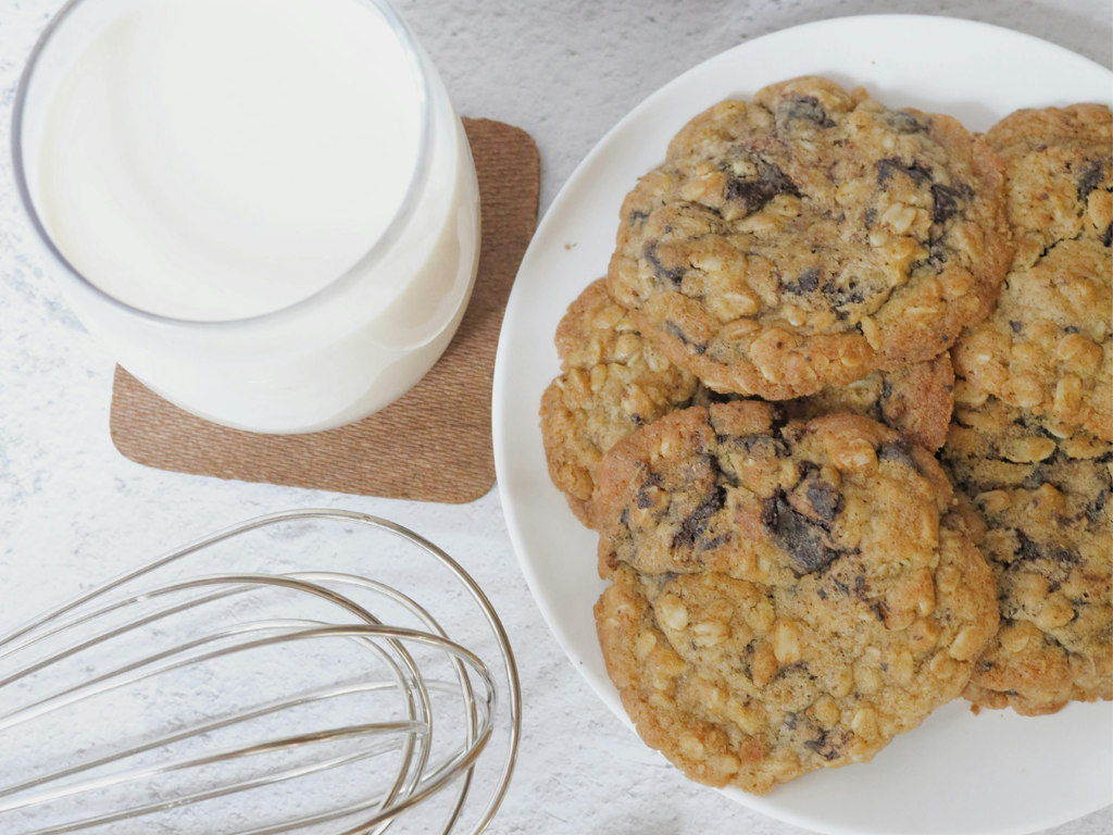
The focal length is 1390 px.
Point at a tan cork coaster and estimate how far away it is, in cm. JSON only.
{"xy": [408, 426], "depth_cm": 32.1}
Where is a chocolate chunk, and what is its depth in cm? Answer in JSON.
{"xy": [760, 187], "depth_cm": 27.8}
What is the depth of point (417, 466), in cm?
32.2
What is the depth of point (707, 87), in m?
0.300
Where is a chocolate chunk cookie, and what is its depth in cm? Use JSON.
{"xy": [661, 387], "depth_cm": 28.9}
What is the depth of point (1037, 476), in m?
0.281
